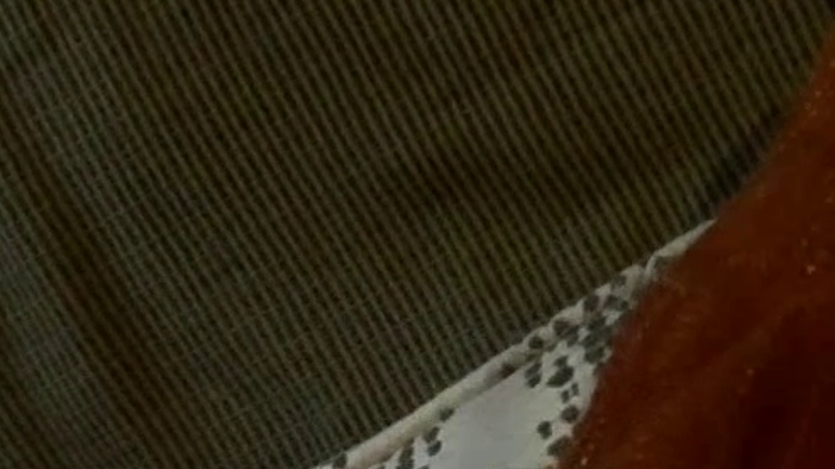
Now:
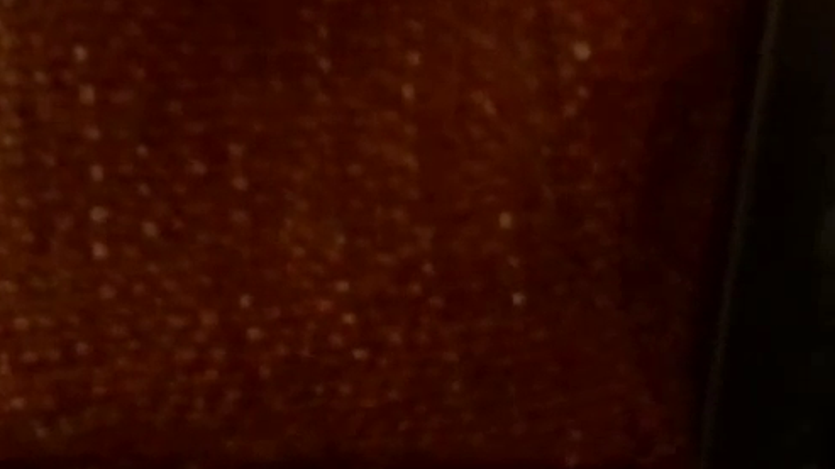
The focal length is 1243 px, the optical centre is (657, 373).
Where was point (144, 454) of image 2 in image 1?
out of view
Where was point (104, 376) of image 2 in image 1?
out of view
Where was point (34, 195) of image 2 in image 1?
out of view
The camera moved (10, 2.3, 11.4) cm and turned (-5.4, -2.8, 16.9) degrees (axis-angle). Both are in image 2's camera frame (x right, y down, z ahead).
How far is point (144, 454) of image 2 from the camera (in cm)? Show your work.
In image 1: out of view, so can't triangulate
Depth ~ 15.1 cm
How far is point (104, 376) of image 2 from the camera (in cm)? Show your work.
In image 1: out of view, so can't triangulate
Depth ~ 14.3 cm
